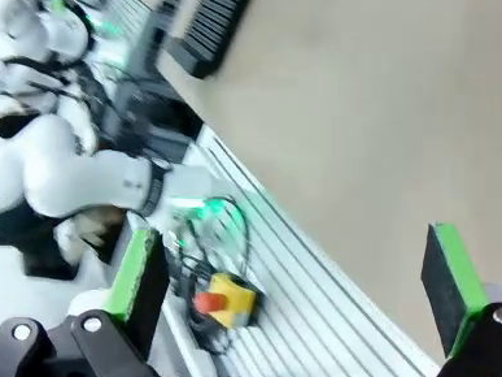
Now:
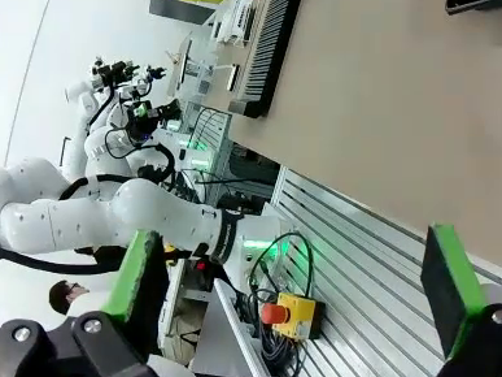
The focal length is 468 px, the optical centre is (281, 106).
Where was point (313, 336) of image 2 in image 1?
[247, 323]
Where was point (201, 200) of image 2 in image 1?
[111, 97]
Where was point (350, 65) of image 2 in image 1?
[351, 92]
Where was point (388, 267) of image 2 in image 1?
[343, 290]
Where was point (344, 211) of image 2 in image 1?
hidden
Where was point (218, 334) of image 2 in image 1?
hidden
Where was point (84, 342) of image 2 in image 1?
on the gripper
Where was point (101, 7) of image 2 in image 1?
out of view
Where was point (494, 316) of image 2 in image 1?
on the gripper
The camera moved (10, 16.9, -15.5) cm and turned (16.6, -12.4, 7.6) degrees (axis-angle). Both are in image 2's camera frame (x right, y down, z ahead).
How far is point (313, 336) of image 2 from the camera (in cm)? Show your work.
Same point in image 1: (247, 323)
Lens distortion: too large to triangulate
Depth: about 79.1 cm
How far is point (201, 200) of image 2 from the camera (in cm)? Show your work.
Same point in image 1: (111, 97)
Lens distortion: too large to triangulate
Depth: about 217.1 cm
